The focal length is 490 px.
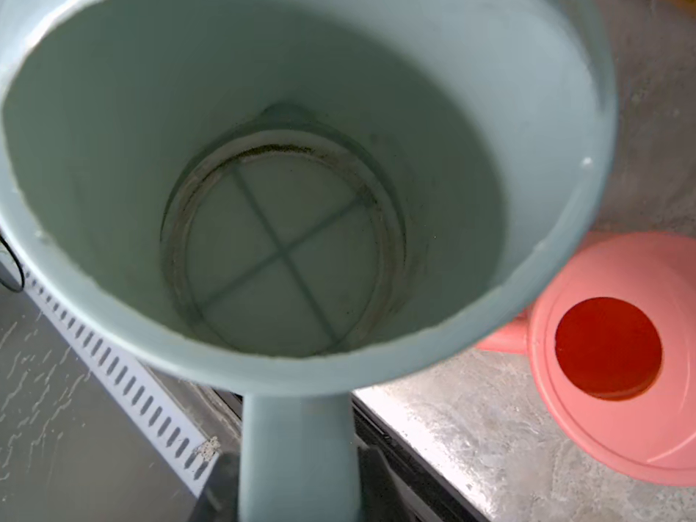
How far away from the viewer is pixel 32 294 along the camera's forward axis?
1.382 feet

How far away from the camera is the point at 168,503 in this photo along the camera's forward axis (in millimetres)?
410

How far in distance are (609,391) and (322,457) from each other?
18.7 centimetres

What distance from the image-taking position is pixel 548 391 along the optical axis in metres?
0.233

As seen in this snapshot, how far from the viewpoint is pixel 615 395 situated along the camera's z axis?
230 millimetres

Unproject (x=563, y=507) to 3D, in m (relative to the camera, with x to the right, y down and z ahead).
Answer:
(0.133, 0.142, 0.354)

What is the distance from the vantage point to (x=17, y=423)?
1.436ft

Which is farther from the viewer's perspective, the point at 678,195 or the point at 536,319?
the point at 678,195

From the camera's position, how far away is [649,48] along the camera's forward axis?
1.036ft

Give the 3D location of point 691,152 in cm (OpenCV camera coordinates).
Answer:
(20.3, -6.3, 31.8)

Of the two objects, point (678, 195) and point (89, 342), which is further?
point (89, 342)

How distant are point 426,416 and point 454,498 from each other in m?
0.052

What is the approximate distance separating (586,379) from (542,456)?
0.466 feet

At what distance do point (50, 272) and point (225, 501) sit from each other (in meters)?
0.045

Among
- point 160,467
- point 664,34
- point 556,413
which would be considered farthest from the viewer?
point 160,467

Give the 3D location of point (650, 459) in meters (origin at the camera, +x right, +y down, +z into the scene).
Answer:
(0.120, 0.073, 0.228)

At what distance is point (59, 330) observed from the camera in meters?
0.419

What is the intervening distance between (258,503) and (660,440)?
0.664ft

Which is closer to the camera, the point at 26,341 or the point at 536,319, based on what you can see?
the point at 536,319

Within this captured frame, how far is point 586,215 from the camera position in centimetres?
7.2

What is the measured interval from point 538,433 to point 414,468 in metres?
0.084

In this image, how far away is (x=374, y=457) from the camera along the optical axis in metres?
0.097

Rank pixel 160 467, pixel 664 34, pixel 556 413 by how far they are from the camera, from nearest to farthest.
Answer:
pixel 556 413 < pixel 664 34 < pixel 160 467
